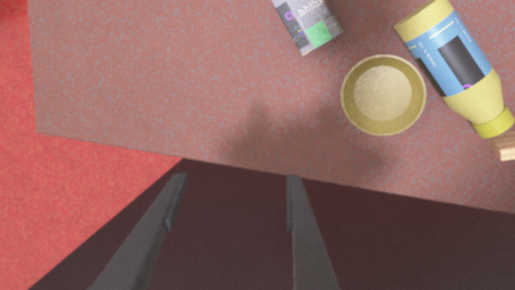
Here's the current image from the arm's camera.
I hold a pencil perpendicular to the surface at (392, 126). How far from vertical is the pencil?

45 degrees.

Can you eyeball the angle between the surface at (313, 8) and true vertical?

90 degrees.

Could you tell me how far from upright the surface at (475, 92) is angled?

88 degrees.

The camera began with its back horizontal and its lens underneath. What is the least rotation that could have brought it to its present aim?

24 degrees.

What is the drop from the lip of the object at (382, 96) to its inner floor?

0.9 cm.

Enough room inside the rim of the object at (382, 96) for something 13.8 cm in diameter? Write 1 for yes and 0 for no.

0

